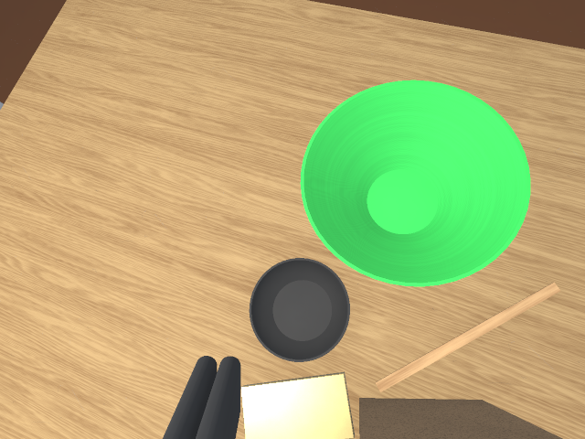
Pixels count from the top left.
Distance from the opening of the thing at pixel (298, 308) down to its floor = 0.026 meters
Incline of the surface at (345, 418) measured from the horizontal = 1 deg
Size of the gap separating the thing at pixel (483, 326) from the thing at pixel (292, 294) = 0.057 meters
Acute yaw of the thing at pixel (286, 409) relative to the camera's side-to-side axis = 8 deg
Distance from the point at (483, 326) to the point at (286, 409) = 0.218 meters
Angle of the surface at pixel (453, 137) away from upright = 41 deg
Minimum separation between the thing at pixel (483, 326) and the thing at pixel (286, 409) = 0.029 meters
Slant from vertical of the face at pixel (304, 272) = 46 deg
